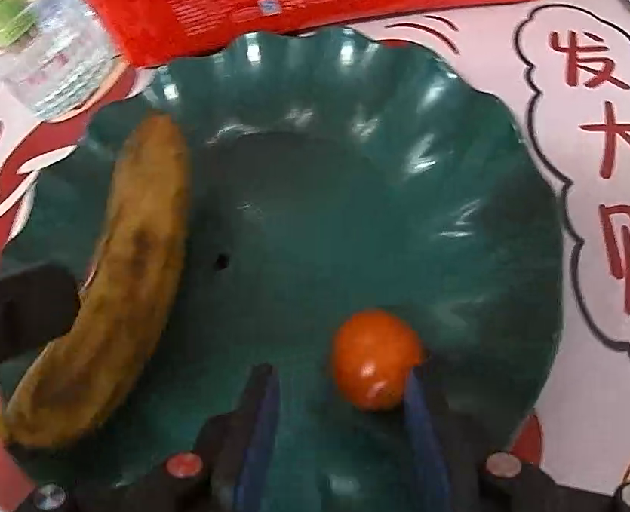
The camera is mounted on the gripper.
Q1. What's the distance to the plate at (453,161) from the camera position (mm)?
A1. 161 mm

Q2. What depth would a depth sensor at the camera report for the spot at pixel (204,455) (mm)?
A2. 82 mm

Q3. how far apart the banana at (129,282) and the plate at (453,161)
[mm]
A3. 125 mm

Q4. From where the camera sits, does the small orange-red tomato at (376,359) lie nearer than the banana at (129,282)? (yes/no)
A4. Yes

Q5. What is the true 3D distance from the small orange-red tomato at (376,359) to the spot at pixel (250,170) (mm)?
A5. 106 mm

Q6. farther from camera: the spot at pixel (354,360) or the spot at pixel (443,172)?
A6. The spot at pixel (443,172)

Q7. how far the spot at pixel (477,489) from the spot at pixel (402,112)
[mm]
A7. 147 mm

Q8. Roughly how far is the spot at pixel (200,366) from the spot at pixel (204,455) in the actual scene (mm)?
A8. 83 mm

